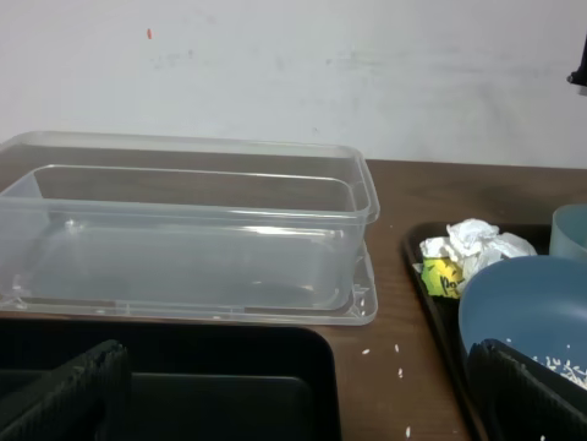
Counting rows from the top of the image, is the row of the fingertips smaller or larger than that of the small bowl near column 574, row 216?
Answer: larger
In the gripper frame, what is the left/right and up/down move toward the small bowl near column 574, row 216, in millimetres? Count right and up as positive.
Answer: 274, -96
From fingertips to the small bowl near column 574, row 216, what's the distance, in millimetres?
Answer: 407
